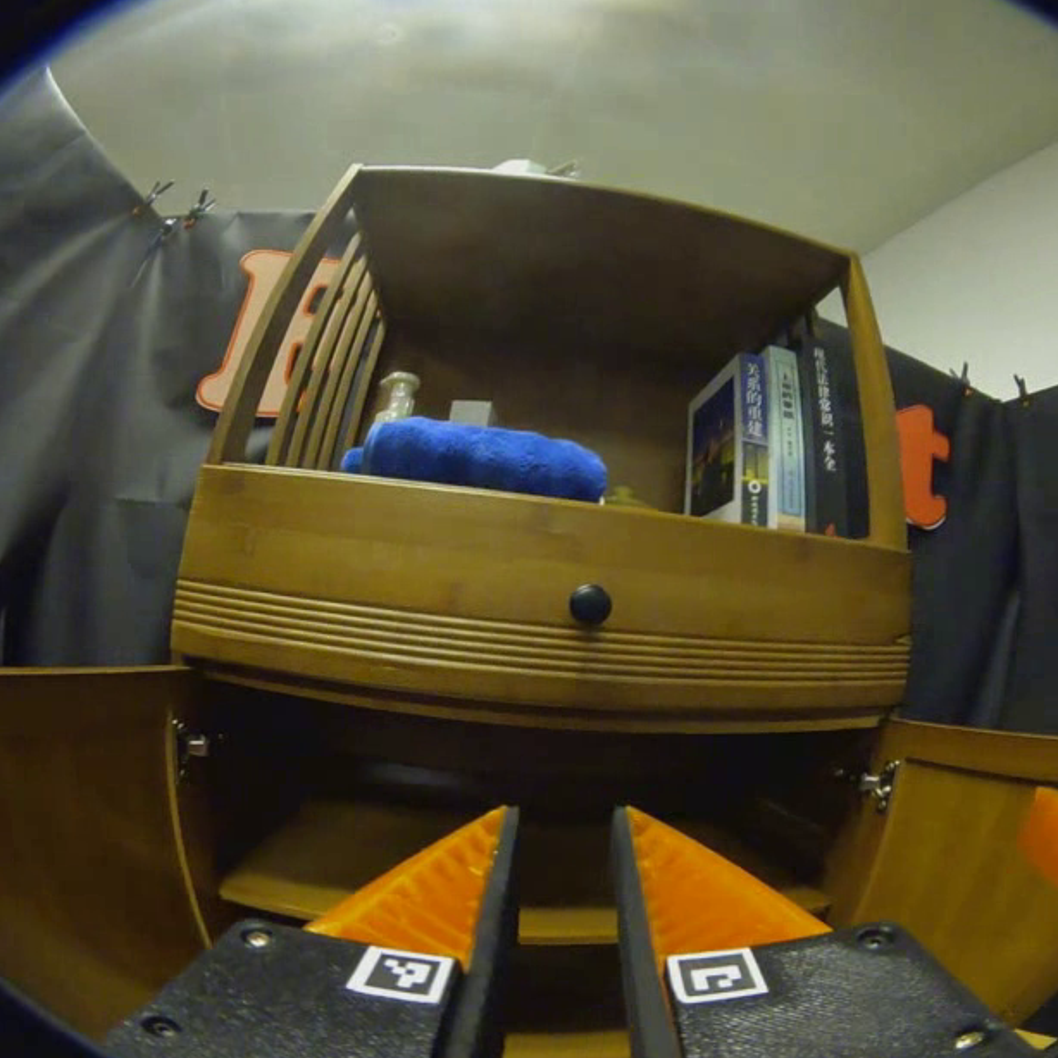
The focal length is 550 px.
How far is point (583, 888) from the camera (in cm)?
41.9
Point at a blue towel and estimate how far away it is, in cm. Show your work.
Pixel: (481, 455)
Edge pixels: (365, 442), (606, 471)
Size in the image = sqrt((606 - 365)^2 + (471 - 442)^2) = 243 px
Actual size ≈ 17.3 cm
Distance = focal length * actual size / size in the image = 550 * 17.3 / 243 = 39.2 cm
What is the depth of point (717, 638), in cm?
34.4
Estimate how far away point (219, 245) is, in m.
0.637
